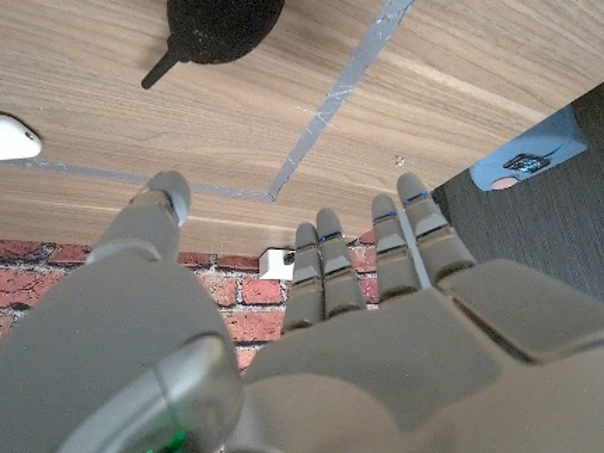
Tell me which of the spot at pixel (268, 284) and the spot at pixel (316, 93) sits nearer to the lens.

spot at pixel (316, 93)

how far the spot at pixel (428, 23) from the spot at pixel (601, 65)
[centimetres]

16.5

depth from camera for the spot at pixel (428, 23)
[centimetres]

22.1

